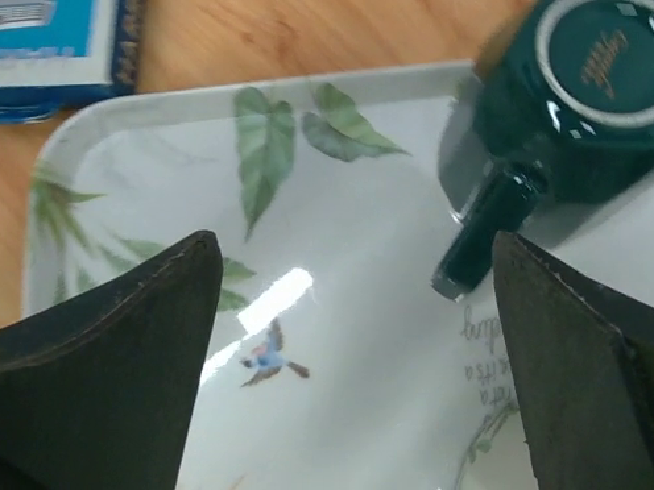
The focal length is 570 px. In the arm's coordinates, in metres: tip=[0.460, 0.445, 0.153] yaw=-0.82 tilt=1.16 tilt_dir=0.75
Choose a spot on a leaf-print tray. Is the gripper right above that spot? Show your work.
Leaf-print tray: at (359, 380)
Where the gripper would land: (351, 284)
Offset right in the picture ~ 0.003 m
Offset up in the picture ~ -0.042 m
Picture right, in the arm's axes = (cos(yaw), sin(yaw)) = (cos(-0.82), sin(-0.82)) = (0.682, -0.731)
Picture up, in the arm's axes = (-sin(yaw), cos(yaw)) = (0.731, 0.682)
Move = offset right * picture right + offset up * picture up = 0.003 * (0.682, -0.731) + (-0.042) * (0.731, 0.682) = (-0.029, -0.031) m
New position = tip + move = (0.460, 0.445) + (-0.029, -0.031) = (0.431, 0.414) m
Length of the move = sqrt((-0.029)**2 + (-0.031)**2) = 0.042 m
Lined up (within 0.02 m)? 0.042 >= 0.02, so no
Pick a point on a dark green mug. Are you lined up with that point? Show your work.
Dark green mug: at (592, 70)
Where the gripper would land: (351, 284)
Offset right in the picture ~ 0.076 m
Offset up in the picture ~ 0.054 m
Picture right, in the arm's axes = (cos(yaw), sin(yaw)) = (cos(-0.82), sin(-0.82)) = (0.682, -0.731)
Picture up, in the arm's axes = (-sin(yaw), cos(yaw)) = (0.731, 0.682)
Move = offset right * picture right + offset up * picture up = 0.076 * (0.682, -0.731) + 0.054 * (0.731, 0.682) = (0.091, -0.019) m
New position = tip + move = (0.460, 0.445) + (0.091, -0.019) = (0.551, 0.426) m
Length of the move = sqrt(0.091**2 + (-0.019)**2) = 0.093 m
Lined up (within 0.02 m)? 0.093 >= 0.02, so no
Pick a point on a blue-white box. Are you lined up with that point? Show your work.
Blue-white box: at (13, 45)
Where the gripper would land: (351, 284)
Offset right in the picture ~ -0.165 m
Offset up in the picture ~ 0.113 m
Picture right, in the arm's axes = (cos(yaw), sin(yaw)) = (cos(-0.82), sin(-0.82)) = (0.682, -0.731)
Picture up, in the arm's axes = (-sin(yaw), cos(yaw)) = (0.731, 0.682)
Move = offset right * picture right + offset up * picture up = -0.165 * (0.682, -0.731) + 0.113 * (0.731, 0.682) = (-0.030, 0.198) m
New position = tip + move = (0.460, 0.445) + (-0.030, 0.198) = (0.430, 0.643) m
Length of the move = sqrt((-0.030)**2 + 0.198**2) = 0.200 m
Lined up (within 0.02 m)? 0.200 >= 0.02, so no
